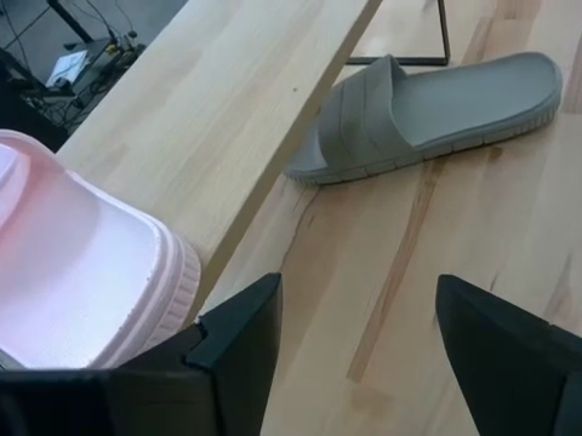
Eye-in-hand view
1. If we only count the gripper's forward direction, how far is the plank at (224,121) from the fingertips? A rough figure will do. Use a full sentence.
Along where the gripper points, the separation between its tips and the plank at (224,121) is 6 inches.
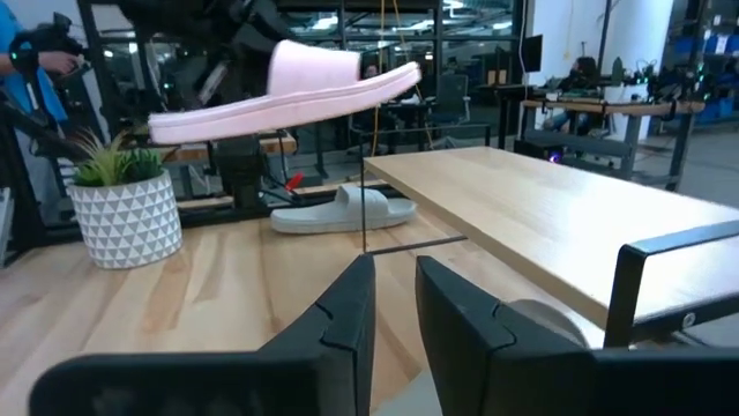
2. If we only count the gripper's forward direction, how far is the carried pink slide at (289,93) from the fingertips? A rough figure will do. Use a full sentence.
Along where the gripper points, the separation between its tips and the carried pink slide at (289,93) is 9 inches.
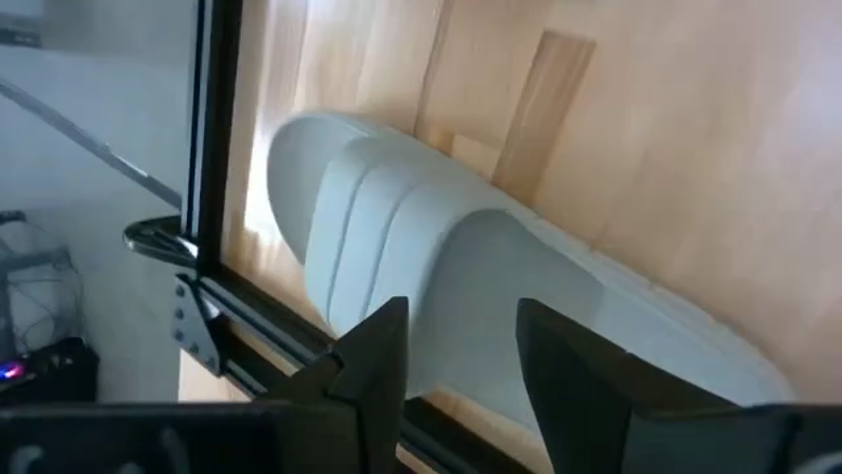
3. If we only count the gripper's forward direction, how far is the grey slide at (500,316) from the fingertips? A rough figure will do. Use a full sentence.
Along where the gripper points, the separation between its tips and the grey slide is 3 inches.
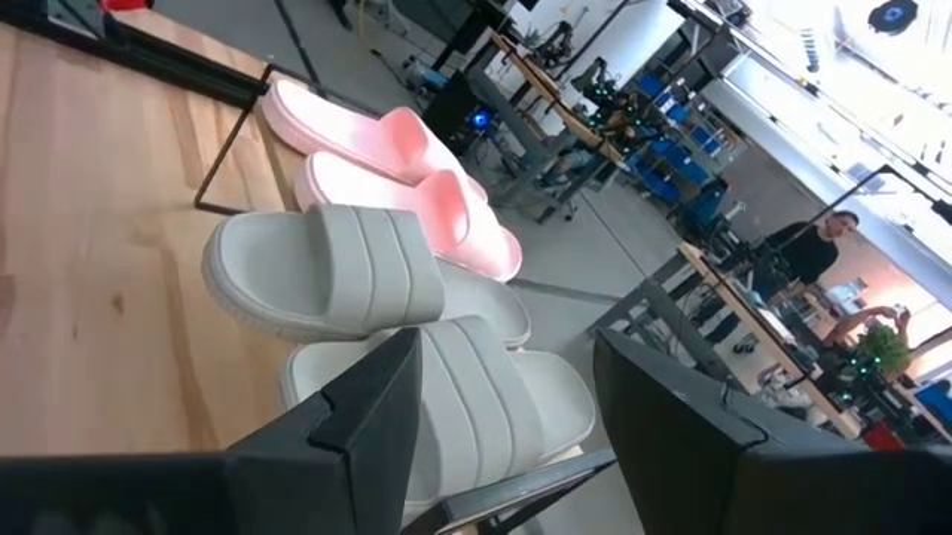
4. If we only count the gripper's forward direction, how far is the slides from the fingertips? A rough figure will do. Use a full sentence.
Along where the gripper points, the separation between its tips and the slides is 6 inches.
